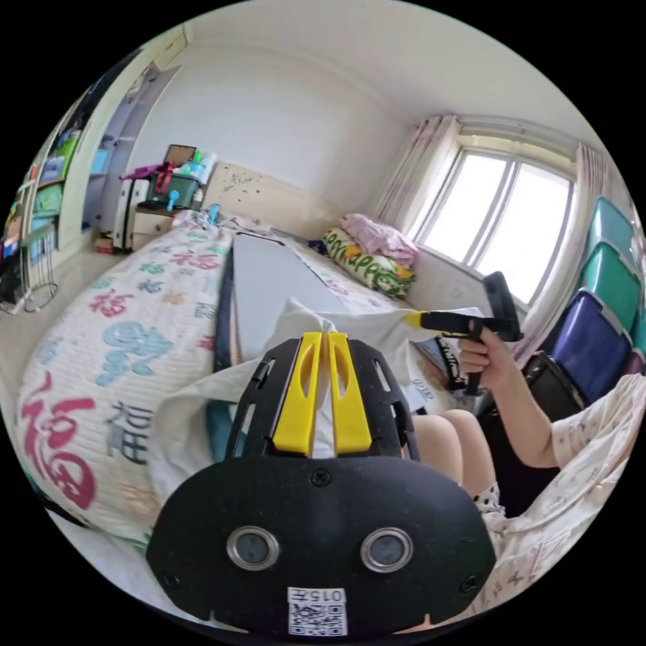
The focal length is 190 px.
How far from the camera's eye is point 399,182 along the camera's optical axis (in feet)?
9.534

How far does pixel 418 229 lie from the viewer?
302.7 centimetres

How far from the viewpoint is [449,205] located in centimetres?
260.7

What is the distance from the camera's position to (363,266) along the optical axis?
8.071 ft

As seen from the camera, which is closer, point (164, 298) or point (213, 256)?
point (164, 298)

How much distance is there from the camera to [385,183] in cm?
319.2

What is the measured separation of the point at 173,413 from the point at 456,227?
392.1 cm

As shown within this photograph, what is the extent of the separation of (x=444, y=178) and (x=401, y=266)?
219.6cm

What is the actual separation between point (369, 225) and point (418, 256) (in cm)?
91.9

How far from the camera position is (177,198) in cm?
189.9

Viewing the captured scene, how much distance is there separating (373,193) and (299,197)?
1.637 metres

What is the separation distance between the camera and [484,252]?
7.080ft

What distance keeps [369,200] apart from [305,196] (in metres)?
1.413

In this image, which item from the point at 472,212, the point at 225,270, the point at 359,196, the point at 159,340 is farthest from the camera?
the point at 359,196

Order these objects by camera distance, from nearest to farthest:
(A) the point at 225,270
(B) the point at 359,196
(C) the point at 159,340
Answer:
(C) the point at 159,340 < (A) the point at 225,270 < (B) the point at 359,196

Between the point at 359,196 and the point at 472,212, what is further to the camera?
the point at 359,196

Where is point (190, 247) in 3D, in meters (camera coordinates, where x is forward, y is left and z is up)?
(1.173, 1.058, 0.634)

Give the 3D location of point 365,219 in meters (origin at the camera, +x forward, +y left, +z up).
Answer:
(2.710, -0.610, 1.754)

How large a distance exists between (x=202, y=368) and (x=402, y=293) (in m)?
2.881

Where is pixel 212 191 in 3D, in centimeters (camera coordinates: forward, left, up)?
(237.4, 195.9, 236.0)

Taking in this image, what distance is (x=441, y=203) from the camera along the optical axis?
2.696 meters

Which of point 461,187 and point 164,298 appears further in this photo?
point 461,187

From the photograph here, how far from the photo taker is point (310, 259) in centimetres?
239.3
